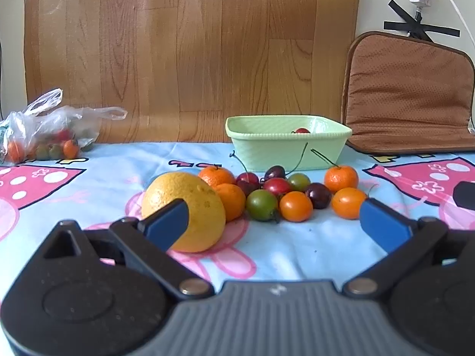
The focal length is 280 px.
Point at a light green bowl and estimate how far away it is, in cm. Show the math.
Location: (286, 155)
Opposite edges: (232, 143), (345, 143)
Apparent size = 345 - 232 = 113 px
True size ≈ 15.2 cm
Distance = focal length × true size / apparent size = 280 × 15.2 / 113 = 37.7 cm
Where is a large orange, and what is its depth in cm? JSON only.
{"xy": [204, 216], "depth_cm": 19.2}
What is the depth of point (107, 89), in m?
0.52
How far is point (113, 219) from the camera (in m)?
0.23
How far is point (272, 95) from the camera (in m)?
0.57
